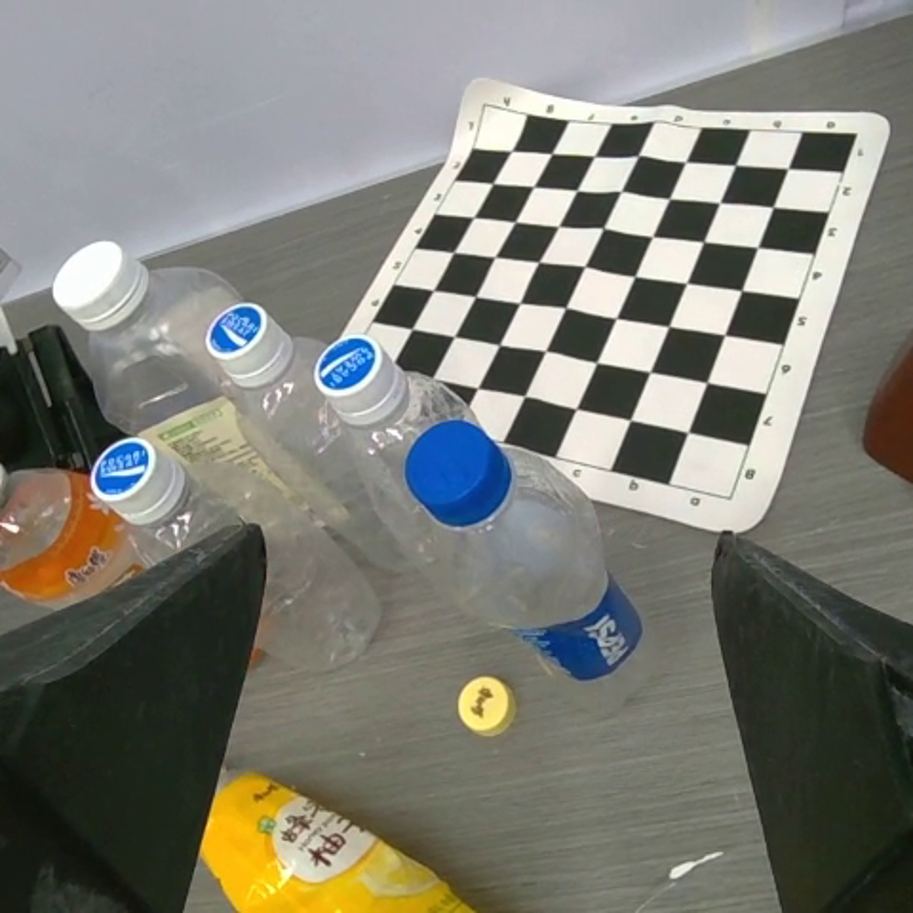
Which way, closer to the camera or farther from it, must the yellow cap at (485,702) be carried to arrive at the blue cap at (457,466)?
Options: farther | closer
closer
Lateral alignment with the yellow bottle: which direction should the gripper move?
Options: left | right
left
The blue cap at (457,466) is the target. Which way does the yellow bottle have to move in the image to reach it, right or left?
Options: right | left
right
